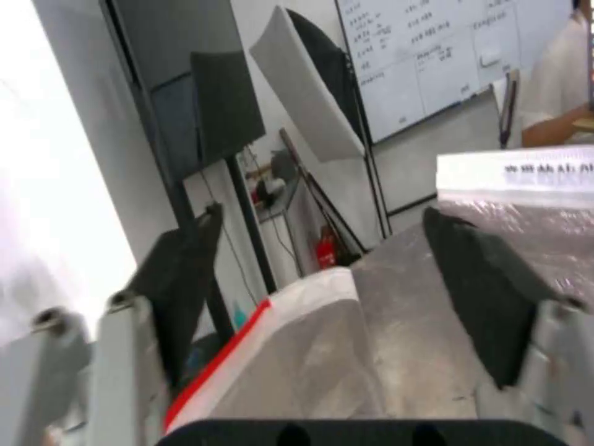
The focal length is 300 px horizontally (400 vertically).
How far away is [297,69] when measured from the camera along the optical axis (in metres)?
1.560

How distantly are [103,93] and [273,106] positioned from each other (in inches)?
88.28

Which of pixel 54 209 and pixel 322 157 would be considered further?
pixel 322 157

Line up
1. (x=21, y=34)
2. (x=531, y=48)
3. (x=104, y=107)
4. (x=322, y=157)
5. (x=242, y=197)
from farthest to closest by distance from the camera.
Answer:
(x=531, y=48) > (x=322, y=157) > (x=242, y=197) > (x=104, y=107) > (x=21, y=34)

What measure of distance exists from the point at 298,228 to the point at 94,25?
5.630ft

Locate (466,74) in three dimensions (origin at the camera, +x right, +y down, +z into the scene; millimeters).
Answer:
(1486, -963, 2625)

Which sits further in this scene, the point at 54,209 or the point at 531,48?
the point at 531,48

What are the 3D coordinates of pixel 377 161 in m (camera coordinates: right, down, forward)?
(0.795, -0.444, 3.006)

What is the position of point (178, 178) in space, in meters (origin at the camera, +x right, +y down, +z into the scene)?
(-0.318, -0.084, 0.806)

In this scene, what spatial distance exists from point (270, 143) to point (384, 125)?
3.567ft

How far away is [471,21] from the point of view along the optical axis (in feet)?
8.356

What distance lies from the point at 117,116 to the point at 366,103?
2.302 meters

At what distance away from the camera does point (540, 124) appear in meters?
1.512

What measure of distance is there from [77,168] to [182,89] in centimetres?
31.9

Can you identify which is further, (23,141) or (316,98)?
(316,98)

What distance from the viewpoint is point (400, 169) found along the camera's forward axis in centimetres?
301.7

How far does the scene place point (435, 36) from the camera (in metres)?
2.583

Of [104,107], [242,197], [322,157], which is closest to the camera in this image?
[104,107]

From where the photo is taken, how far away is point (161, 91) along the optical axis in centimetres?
78.5

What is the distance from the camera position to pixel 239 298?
49.44 inches

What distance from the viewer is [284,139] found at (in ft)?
9.545

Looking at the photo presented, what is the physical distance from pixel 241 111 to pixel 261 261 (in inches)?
21.99

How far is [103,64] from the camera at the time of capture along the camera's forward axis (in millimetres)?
829
